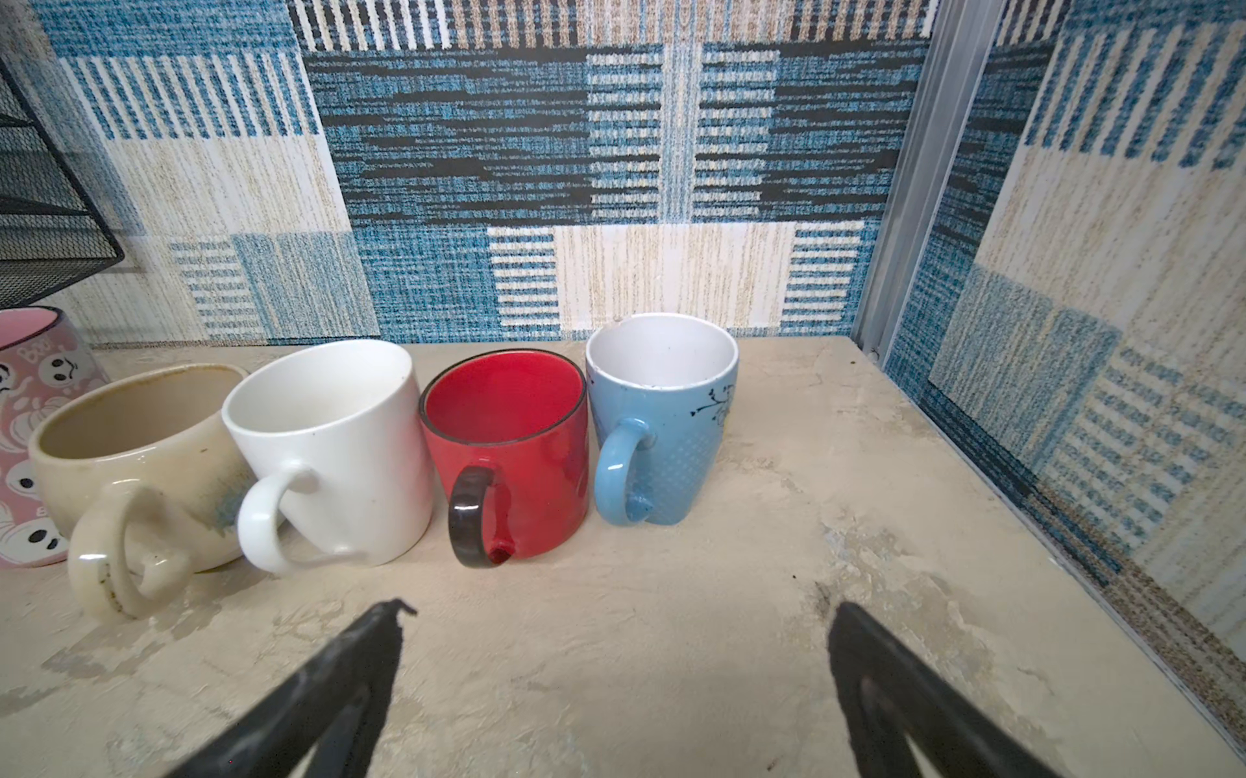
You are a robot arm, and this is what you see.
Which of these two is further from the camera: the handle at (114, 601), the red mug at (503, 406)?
the red mug
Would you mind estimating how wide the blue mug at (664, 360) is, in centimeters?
6.8 centimeters
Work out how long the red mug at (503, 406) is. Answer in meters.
0.115 meters
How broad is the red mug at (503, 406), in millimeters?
74 millimeters
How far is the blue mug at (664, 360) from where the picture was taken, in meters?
0.273 meters
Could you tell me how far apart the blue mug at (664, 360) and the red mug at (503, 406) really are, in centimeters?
10.7 centimeters
